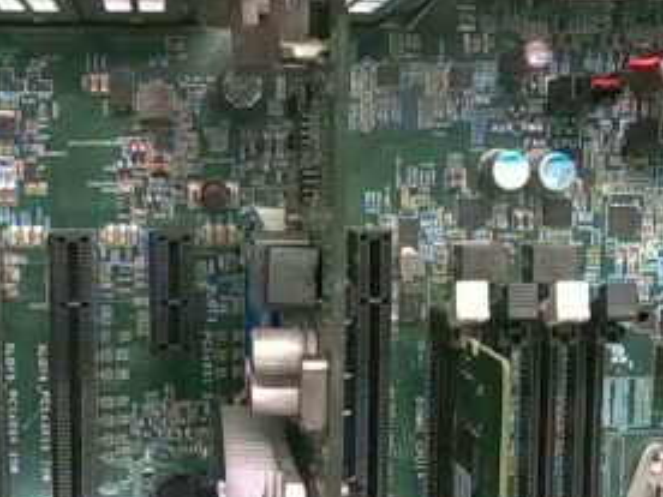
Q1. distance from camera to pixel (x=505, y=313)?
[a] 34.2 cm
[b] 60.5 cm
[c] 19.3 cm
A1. [c]

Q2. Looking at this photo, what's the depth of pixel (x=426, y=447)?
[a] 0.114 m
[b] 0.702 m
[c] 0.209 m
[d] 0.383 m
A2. [c]

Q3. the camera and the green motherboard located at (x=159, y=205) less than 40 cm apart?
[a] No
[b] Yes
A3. [b]

